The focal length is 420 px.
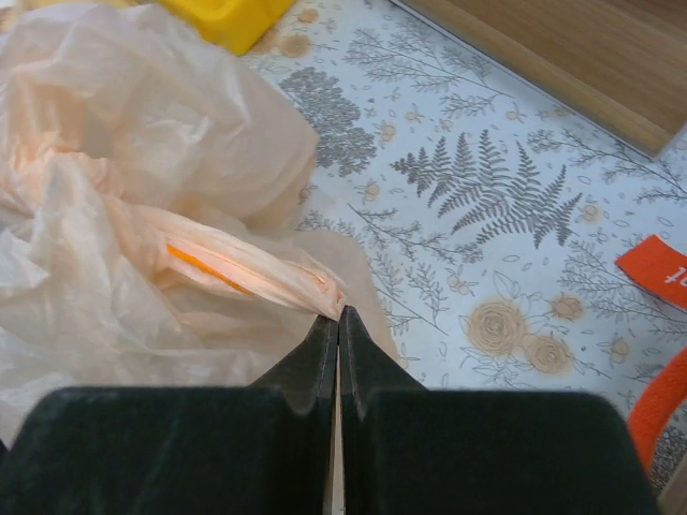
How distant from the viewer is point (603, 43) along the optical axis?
0.361 metres

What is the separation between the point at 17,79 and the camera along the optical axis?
163 mm

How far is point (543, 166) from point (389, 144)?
0.133m

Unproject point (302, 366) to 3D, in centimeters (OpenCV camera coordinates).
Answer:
(-0.9, 2.3, 9.2)

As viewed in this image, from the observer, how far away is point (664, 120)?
0.334m

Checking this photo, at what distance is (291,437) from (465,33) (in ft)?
1.412

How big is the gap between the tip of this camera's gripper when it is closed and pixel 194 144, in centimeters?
10.0

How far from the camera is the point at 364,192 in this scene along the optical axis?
1.214 ft

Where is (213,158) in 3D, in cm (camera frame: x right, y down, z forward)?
(-5.8, -4.6, 18.7)

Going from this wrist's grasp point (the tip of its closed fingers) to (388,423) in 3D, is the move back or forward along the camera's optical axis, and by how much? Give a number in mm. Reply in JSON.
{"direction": "back", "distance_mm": 116}

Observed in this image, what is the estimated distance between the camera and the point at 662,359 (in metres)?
0.300

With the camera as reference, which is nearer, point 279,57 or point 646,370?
point 646,370

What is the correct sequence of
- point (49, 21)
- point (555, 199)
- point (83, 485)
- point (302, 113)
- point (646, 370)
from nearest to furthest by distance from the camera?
point (83, 485), point (49, 21), point (646, 370), point (555, 199), point (302, 113)

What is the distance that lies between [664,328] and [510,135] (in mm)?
192

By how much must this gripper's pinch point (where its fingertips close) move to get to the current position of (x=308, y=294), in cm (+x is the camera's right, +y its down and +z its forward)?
(-1.0, -0.8, -1.0)

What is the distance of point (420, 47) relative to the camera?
403 mm

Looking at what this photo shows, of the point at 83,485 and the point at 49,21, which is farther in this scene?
the point at 49,21

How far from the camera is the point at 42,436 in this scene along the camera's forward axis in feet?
0.106

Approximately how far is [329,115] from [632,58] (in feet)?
0.869

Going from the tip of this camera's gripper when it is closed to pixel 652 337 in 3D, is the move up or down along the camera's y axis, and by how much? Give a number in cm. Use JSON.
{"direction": "down", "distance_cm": 3.6}

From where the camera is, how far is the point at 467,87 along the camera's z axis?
1.258 feet

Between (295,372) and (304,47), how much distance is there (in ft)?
1.357

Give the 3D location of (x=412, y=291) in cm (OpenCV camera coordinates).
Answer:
(5.5, 2.3, 34.0)

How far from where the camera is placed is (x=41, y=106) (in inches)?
6.56

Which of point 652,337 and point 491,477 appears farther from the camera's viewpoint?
point 652,337

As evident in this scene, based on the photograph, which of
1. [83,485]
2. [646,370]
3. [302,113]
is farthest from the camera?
[302,113]

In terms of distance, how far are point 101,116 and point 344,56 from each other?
29.6 cm
